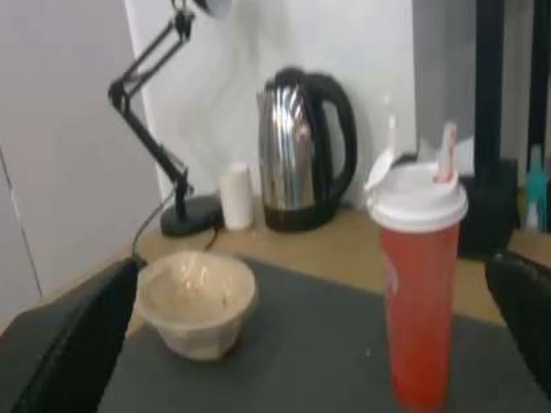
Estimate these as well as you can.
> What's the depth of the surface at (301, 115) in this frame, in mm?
~834mm
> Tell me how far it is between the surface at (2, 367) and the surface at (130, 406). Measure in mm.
~494mm
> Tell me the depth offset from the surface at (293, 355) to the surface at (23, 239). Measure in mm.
~631mm
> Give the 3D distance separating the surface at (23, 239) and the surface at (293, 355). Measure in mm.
~968mm
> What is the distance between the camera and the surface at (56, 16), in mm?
~1174mm
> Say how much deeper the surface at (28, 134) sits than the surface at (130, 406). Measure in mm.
~643mm
